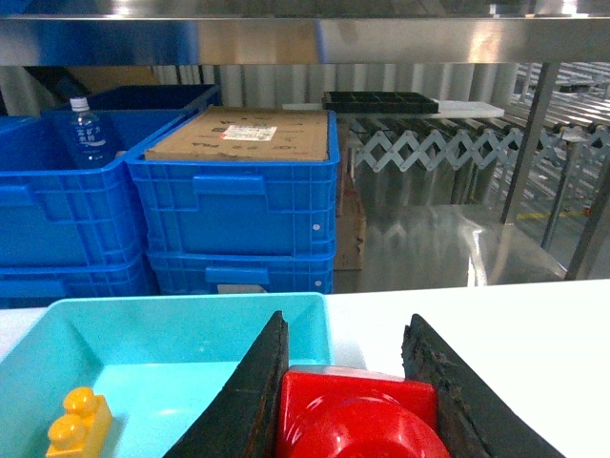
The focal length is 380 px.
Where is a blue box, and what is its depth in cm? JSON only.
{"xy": [257, 209], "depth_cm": 58.7}
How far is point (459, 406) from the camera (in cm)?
6.8
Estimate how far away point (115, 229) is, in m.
0.57
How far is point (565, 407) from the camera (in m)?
0.44
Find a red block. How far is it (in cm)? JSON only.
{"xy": [339, 412], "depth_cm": 6.8}
